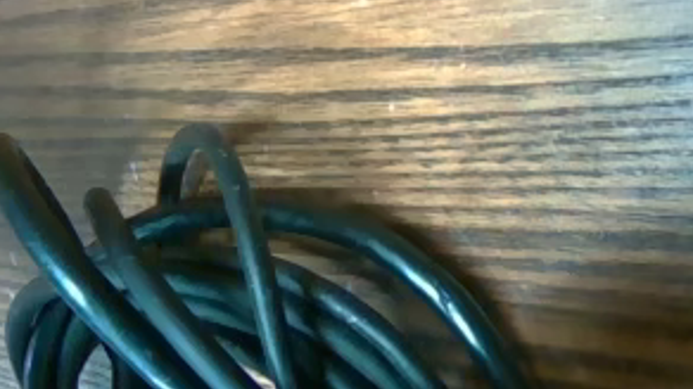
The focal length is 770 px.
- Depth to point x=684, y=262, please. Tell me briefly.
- Depth: 82 millimetres.
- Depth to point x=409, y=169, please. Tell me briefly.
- Depth: 102 millimetres.
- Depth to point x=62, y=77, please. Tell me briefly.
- Depth: 144 millimetres.
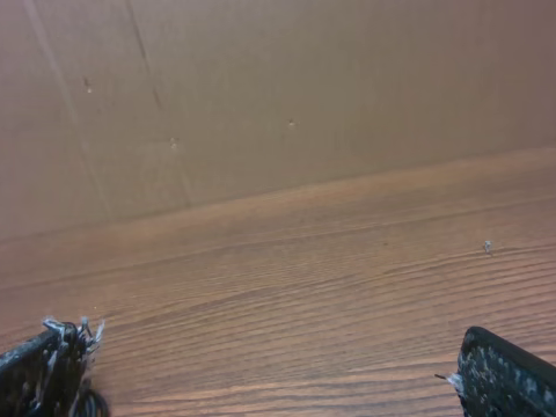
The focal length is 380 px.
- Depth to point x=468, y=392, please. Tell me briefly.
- Depth: 91 millimetres.
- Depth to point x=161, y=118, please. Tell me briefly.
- Depth: 582 millimetres.
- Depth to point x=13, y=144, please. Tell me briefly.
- Depth: 597 millimetres.
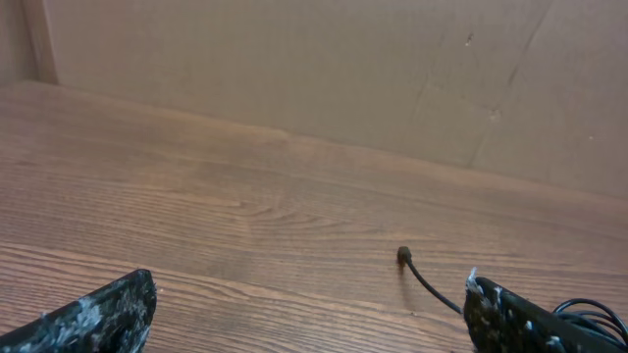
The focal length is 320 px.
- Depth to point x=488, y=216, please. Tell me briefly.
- Depth: 481 millimetres.
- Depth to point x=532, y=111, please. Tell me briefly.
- Depth: 579 millimetres.
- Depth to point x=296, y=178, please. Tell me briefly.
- Depth: 468 millimetres.
